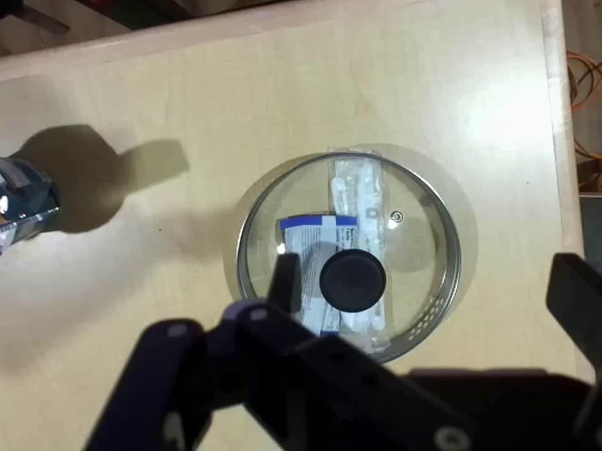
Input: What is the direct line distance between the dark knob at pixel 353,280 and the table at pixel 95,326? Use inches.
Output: 10.8 in
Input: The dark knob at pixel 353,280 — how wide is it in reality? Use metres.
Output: 0.054 m
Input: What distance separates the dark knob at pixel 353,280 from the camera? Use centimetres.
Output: 37.0 cm
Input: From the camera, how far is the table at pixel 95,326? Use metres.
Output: 0.458 m
